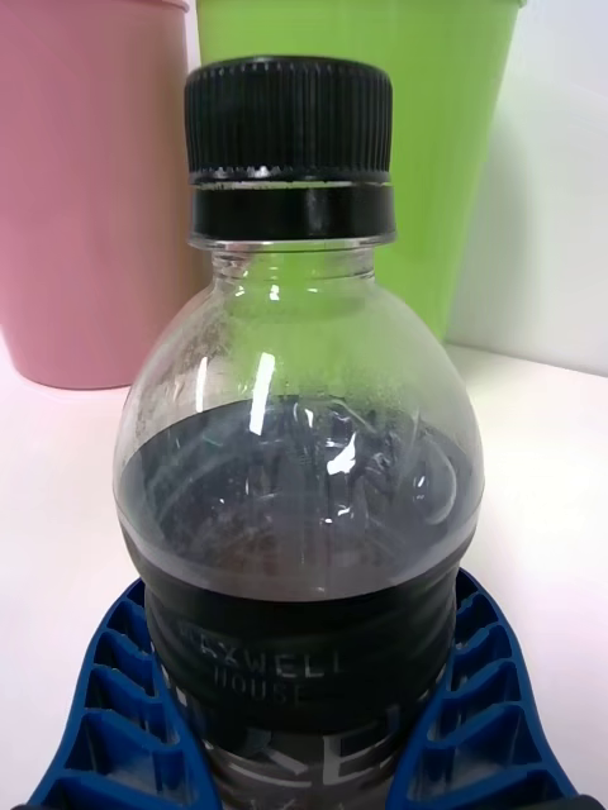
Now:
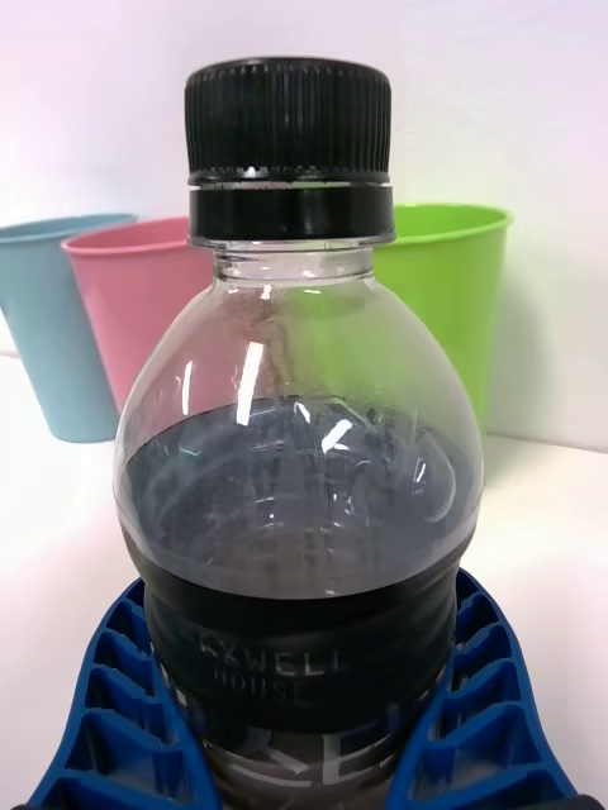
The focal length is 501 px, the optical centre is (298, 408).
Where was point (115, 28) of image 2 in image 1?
out of view
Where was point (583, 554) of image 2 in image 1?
[556, 477]
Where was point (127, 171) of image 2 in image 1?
out of view
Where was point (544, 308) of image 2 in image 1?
[536, 179]
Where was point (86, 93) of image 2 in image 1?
out of view
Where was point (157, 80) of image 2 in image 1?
out of view
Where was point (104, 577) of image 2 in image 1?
out of view
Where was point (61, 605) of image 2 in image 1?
out of view
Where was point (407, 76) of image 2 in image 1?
out of view
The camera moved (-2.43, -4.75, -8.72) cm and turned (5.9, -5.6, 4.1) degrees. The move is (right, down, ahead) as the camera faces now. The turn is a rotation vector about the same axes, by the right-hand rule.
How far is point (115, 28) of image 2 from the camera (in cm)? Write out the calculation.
Match in image 1: out of view, so can't triangulate
Depth by eye ≈ 47.8 cm
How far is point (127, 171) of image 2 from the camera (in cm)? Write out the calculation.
Match in image 1: out of view, so can't triangulate
Depth by eye ≈ 54.7 cm
